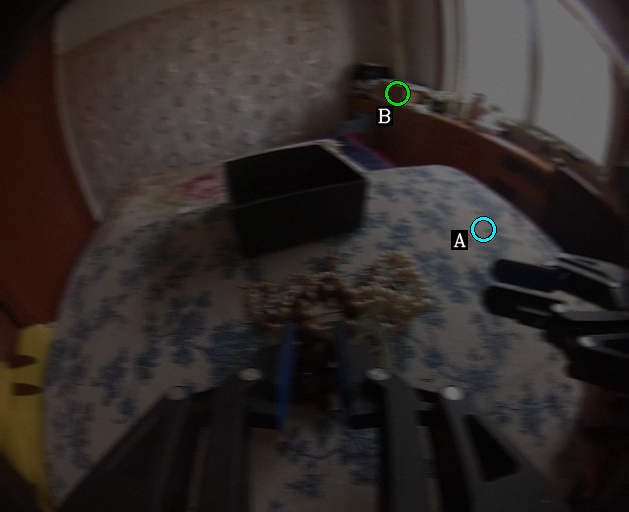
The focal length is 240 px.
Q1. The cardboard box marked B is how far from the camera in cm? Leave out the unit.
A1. 132.4

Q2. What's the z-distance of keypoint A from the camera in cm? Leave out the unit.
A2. 24.9

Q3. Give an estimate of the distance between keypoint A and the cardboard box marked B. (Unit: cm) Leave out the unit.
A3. 165.7

